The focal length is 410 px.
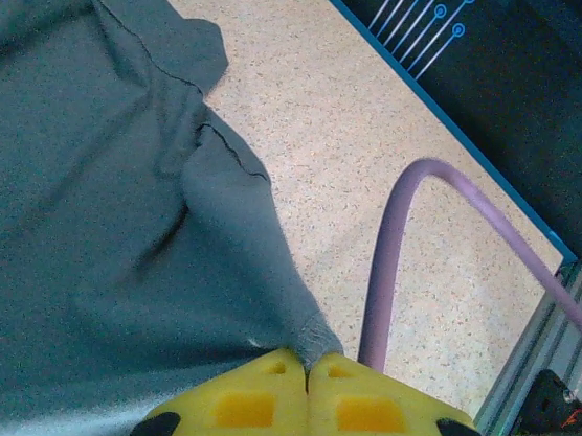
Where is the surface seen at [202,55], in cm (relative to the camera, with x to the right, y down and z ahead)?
(-10.1, -18.6, 47.0)

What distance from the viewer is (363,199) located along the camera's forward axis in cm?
47.3

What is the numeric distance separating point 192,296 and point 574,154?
20.15 inches

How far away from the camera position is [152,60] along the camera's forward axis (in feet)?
1.39

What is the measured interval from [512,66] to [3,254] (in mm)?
594

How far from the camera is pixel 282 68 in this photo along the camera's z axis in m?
0.52

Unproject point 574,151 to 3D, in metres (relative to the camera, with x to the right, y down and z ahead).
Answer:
(0.370, -0.088, 0.519)

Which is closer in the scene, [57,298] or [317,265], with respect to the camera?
[57,298]

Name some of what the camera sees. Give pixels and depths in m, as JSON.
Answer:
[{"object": "t-shirt", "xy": [92, 204], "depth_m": 0.354}]

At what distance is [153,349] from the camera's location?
0.979 ft

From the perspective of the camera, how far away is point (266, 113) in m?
0.48

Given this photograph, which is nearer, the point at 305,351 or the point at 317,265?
the point at 305,351

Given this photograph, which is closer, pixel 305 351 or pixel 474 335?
pixel 305 351

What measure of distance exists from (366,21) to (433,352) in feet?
1.65

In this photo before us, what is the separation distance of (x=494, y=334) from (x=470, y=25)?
15.61 inches

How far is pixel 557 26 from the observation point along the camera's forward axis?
0.47 meters

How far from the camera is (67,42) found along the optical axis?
415mm

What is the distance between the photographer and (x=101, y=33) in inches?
16.88
